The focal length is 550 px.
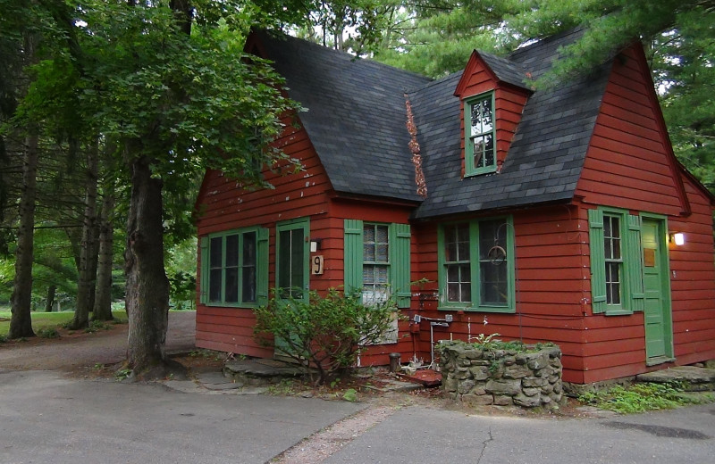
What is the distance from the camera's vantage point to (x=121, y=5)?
8.44m

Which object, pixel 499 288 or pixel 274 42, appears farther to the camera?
pixel 274 42

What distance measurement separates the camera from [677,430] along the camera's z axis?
652 cm

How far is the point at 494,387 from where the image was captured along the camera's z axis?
7.56m

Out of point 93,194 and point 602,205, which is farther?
point 93,194

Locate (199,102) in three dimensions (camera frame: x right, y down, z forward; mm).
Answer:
(-2426, -2000, 8523)

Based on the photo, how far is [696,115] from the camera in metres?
12.0

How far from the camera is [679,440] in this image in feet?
19.9

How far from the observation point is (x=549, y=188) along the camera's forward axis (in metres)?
8.48

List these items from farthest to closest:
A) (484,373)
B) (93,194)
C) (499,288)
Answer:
(93,194) → (499,288) → (484,373)

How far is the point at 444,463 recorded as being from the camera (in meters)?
5.21

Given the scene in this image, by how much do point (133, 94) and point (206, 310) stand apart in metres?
6.46

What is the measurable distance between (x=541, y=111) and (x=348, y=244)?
423 centimetres

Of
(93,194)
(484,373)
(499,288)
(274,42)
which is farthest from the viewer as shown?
(93,194)

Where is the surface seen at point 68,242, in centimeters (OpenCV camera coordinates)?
(-1439, 51, 2758)

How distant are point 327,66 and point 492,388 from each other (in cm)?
816

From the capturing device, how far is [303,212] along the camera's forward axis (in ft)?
33.7

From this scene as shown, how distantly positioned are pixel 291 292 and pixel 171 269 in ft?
74.2

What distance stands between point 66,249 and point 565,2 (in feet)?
83.4

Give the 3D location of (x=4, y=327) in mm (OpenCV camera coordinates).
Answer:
(-13741, 3700, 21547)

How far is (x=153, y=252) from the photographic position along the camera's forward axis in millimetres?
9914

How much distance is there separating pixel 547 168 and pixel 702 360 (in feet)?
17.0

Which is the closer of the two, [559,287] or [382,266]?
[559,287]
